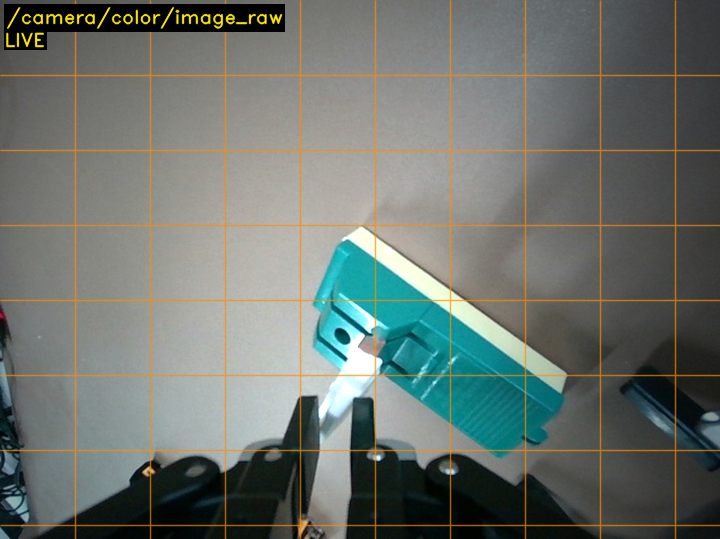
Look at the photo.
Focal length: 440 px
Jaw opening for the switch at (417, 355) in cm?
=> 1.7 centimetres
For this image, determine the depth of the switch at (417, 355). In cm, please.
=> 19.2 centimetres
